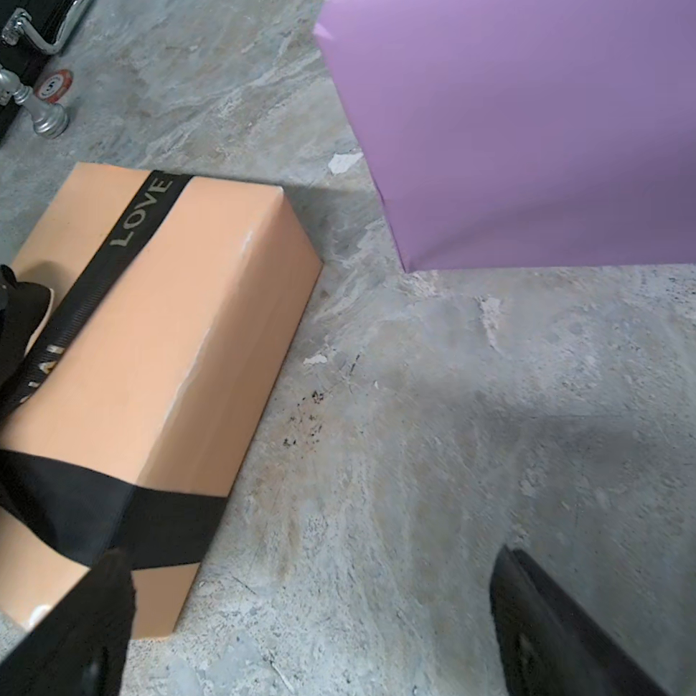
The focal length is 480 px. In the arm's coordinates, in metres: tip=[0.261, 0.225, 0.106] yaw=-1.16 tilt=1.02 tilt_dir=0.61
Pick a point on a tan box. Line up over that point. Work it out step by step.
Tan box: at (146, 407)
Spot straight below the gripper: (390, 591)
Offset right in the picture ≈ -0.073 m
Offset up in the picture ≈ 0.053 m
Picture right, in the arm's axes = (cos(yaw), sin(yaw)) = (cos(-1.16), sin(-1.16)) = (0.399, -0.917)
Picture up, in the arm's axes = (-sin(yaw), cos(yaw)) = (0.917, 0.399)
Move = offset right × picture right + offset up × picture up = -0.073 × (0.399, -0.917) + 0.053 × (0.917, 0.399) = (0.019, 0.088) m
New position = tip + move = (0.261, 0.225) + (0.019, 0.088) = (0.280, 0.313) m
Length of the move = √(0.019² + 0.088²) = 0.090 m
Lined up before moving (within 0.02 m)? 0.090 ≥ 0.02, so no
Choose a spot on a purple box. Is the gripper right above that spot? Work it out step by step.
Purple box: at (610, 54)
Spot straight below the gripper: (390, 591)
Offset right in the picture ≈ 0.083 m
Offset up in the picture ≈ 0.109 m
Picture right, in the arm's axes = (cos(yaw), sin(yaw)) = (cos(-1.16), sin(-1.16)) = (0.399, -0.917)
Picture up, in the arm's axes = (-sin(yaw), cos(yaw)) = (0.917, 0.399)
Move = offset right × picture right + offset up × picture up = 0.083 × (0.399, -0.917) + 0.109 × (0.917, 0.399) = (0.133, -0.033) m
New position = tip + move = (0.261, 0.225) + (0.133, -0.033) = (0.394, 0.192) m
Length of the move = √(0.133² + (-0.033)²) = 0.137 m
Lined up (within 0.02 m)? 0.137 ≥ 0.02, so no
